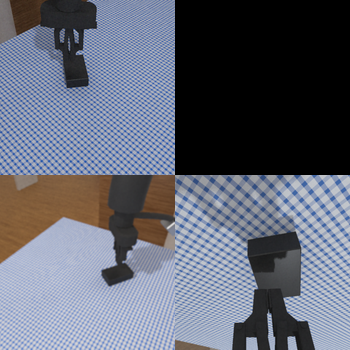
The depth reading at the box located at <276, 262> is five inches.
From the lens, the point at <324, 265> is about seven inches away.
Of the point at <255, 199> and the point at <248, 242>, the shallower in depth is the point at <255, 199>.
